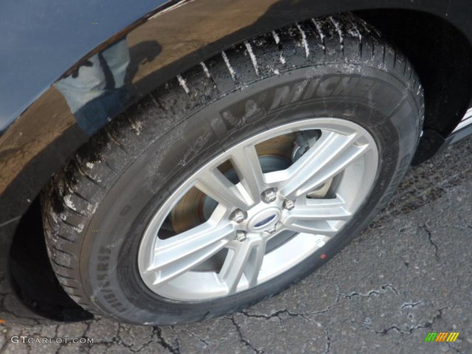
the wheel spoke located at (321, 162) maximum length: 0.18 meters
which farther the tire sidewall vs the brake rotor: the brake rotor
the tire sidewall size along longest axis: 0.62 meters
the wheel spoke located at (321, 162) measured width: 0.07 meters
the tire located at (205, 130) max extent: 0.66 meters
